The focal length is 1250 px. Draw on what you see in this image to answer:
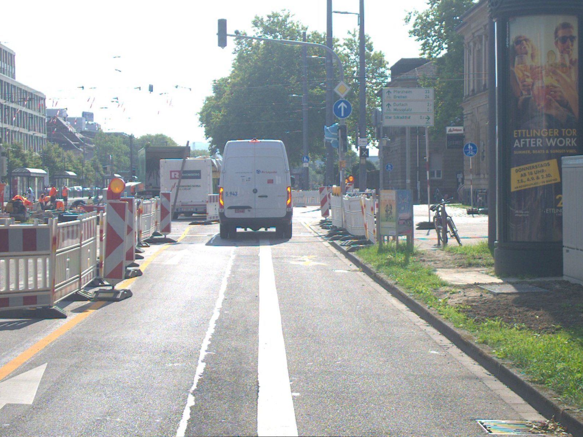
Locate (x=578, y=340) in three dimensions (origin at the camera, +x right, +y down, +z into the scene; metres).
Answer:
(2.55, 1.07, 11.10)

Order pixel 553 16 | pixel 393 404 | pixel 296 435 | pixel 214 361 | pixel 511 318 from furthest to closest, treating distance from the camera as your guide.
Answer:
pixel 553 16, pixel 511 318, pixel 214 361, pixel 393 404, pixel 296 435

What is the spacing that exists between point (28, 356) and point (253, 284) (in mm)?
8070

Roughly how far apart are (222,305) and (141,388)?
6.24 meters

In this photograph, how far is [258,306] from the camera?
15537 millimetres

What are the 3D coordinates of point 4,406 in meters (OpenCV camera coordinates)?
(-1.91, 1.25, 8.29)

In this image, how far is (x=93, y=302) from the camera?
53.2 feet

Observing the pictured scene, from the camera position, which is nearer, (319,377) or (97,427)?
(97,427)

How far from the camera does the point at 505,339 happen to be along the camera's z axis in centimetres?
1145

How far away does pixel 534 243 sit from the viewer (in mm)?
18988

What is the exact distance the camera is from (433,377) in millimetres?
10064

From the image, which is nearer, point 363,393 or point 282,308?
point 363,393

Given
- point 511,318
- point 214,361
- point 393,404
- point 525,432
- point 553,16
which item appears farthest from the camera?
point 553,16

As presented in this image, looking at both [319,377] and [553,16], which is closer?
[319,377]

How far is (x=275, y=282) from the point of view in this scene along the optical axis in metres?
18.9

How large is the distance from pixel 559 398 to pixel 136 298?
877cm

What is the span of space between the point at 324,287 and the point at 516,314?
5.17 metres

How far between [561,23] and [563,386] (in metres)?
11.1

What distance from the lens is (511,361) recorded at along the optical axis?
33.7 feet

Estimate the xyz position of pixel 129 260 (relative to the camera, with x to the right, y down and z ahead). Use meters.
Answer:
(-2.15, 0.55, 16.54)

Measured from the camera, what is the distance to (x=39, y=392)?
8985 millimetres

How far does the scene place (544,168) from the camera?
18881mm

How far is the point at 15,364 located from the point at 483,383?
378cm
